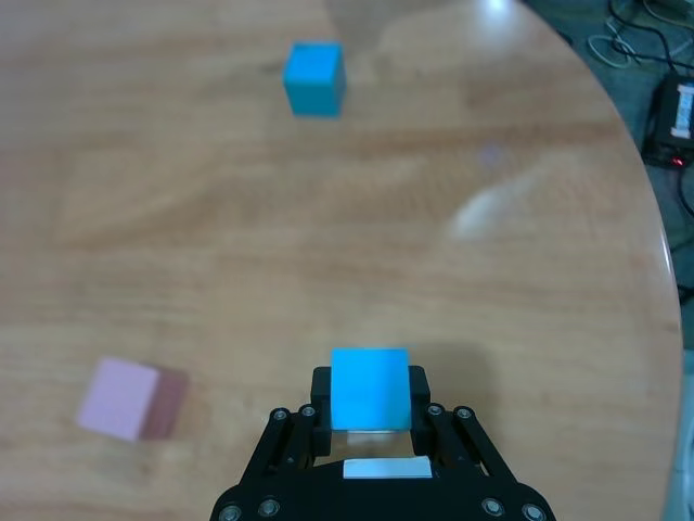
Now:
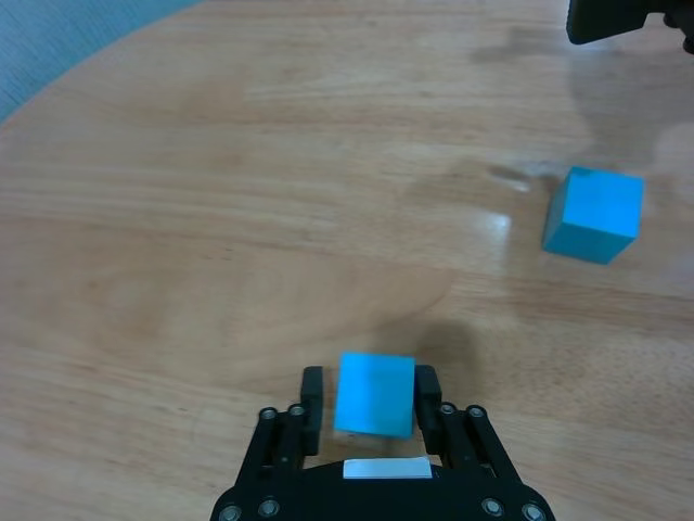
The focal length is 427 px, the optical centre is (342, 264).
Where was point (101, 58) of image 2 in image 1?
out of view
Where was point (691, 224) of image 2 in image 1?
[399, 82]
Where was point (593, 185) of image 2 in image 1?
[307, 54]
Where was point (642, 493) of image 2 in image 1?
[351, 259]
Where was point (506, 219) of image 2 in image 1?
[269, 99]
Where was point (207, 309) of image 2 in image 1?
[43, 201]
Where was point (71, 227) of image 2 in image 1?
out of view
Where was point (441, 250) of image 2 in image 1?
[222, 128]
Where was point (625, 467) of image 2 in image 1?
[341, 245]
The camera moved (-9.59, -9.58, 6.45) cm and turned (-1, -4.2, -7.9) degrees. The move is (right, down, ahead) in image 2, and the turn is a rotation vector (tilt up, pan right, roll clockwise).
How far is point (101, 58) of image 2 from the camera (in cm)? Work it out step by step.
Same point in image 1: out of view, so can't triangulate
Estimated depth: about 31.4 cm
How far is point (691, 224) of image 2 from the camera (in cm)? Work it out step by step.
Same point in image 1: (399, 82)
Lens distortion: small
Corrected for the turn = (399, 82) rotated by (1, 4.2, 7.9) degrees = (457, 82)
Disparity in x = 457 - 691 = -234 px
Pixels from centre = 457 - 342 = 115 px
Depth = (focal length * move right - pixels from centre * move ahead) / disparity = (427 * (-9.59) - 115 * 6.45) / (-234) = (-4094.93 - 741.75) / (-234) = -4836.68 / (-234) = 20.7 cm
